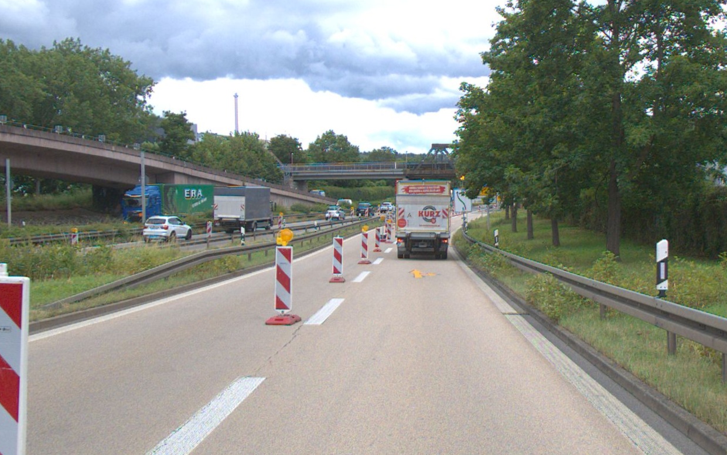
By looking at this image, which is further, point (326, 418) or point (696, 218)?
point (696, 218)

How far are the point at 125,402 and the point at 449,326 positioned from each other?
7.93 meters

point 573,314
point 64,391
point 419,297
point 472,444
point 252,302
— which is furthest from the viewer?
point 419,297

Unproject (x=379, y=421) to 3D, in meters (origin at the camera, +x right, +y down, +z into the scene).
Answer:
(0.13, 1.55, 7.91)

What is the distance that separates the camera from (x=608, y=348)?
11.3 meters

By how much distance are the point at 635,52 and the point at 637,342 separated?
16.9 meters

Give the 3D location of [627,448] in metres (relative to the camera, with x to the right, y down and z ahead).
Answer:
(1.95, 1.56, 6.86)

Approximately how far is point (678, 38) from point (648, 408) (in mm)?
22600

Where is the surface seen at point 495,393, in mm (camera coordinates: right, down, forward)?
(1317, 1578, 9346)

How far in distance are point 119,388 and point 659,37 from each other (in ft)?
75.3

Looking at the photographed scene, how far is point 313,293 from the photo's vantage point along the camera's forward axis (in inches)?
927

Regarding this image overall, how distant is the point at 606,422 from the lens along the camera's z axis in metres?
7.87

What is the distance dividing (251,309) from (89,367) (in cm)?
784

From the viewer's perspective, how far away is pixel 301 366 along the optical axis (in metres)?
11.2

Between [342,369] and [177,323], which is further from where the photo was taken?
[177,323]

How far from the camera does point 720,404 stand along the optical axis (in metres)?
7.35

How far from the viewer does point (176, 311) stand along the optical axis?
61.4 feet

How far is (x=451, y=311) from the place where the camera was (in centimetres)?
1872

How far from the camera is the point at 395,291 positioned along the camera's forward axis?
2449 centimetres

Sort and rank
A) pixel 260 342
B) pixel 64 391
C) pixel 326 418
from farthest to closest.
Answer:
pixel 260 342, pixel 64 391, pixel 326 418

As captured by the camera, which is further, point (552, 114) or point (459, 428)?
point (552, 114)

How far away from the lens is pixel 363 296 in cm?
2240

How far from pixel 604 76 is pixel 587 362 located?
17317 mm
